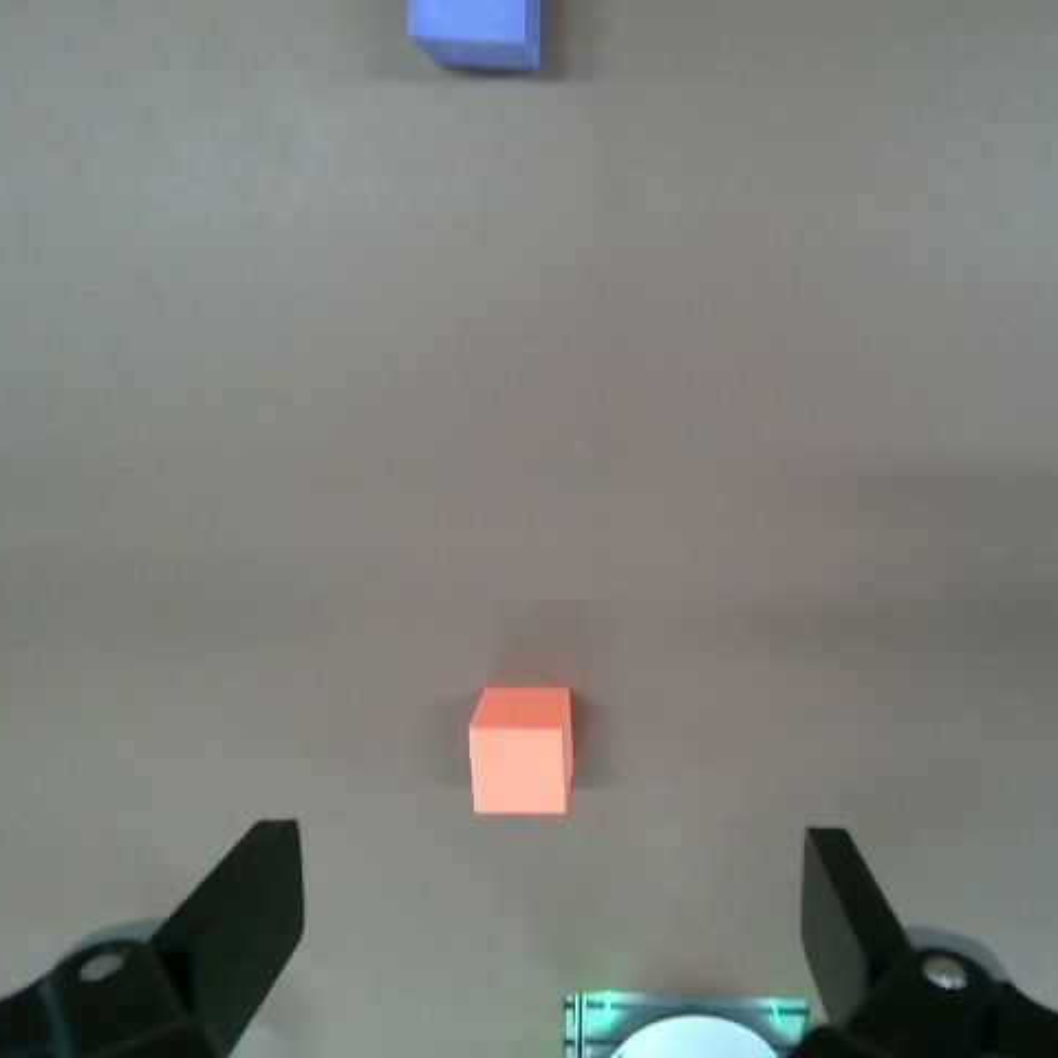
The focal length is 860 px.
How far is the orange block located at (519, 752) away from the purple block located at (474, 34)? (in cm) 41.1 centimeters
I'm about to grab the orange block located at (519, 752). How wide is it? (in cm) 6.9 centimeters
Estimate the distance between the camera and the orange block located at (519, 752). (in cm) 55.0 centimeters
